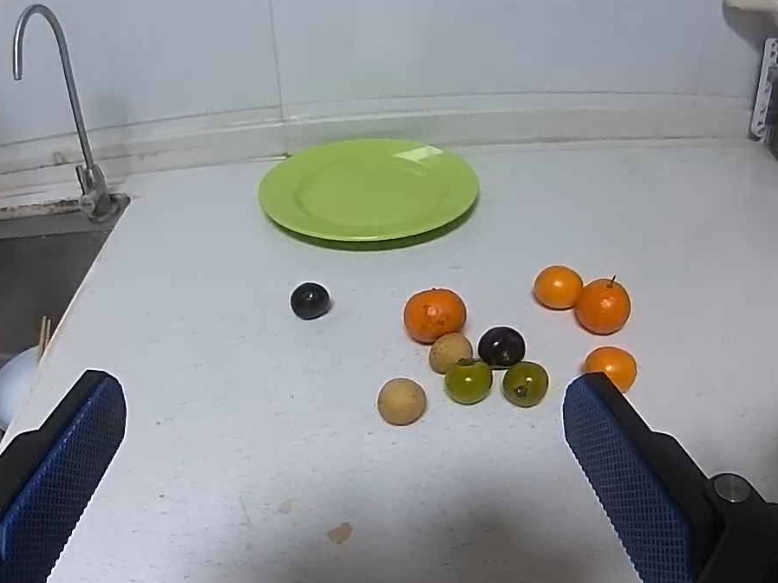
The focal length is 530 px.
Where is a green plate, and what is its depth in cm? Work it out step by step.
Position in the image: (369, 191)
Opposite edges: (257, 194), (479, 194)
Apparent size = 479 − 257 = 222 px
True size ≈ 21.8 cm
Distance = focal length × true size / apparent size = 530 × 21.8 / 222 = 52.0 cm
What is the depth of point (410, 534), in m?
0.235
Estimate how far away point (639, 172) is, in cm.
56.6
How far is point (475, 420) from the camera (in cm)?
29.5
